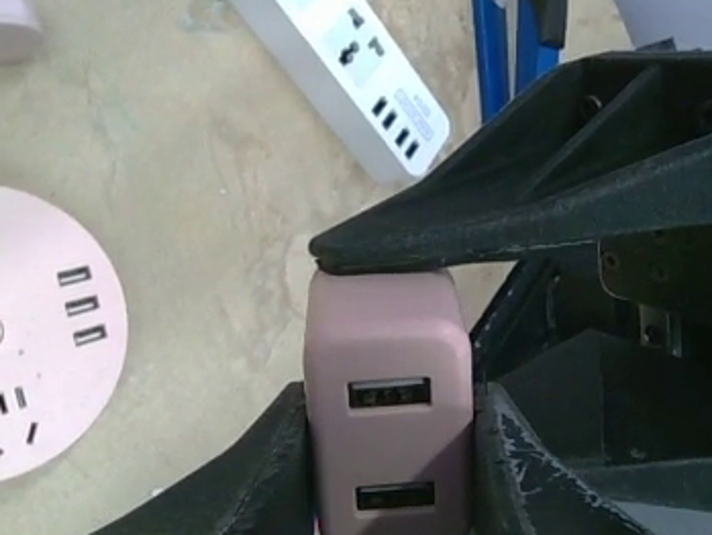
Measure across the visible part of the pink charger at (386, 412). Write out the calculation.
Physical size ~ 2.5 cm
Endpoints: (309, 412), (472, 412)
Apparent size = 472 - 309 = 163 px
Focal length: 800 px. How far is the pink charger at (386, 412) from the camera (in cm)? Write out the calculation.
Distance = focal length * physical size / apparent size = 800 * 2.5 / 163 = 12.3 cm
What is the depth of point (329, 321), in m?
0.121
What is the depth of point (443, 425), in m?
0.121
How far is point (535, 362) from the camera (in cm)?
19.1
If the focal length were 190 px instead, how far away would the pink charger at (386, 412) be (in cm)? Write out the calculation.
Distance = focal length * physical size / apparent size = 190 * 2.5 / 163 = 2.9 cm
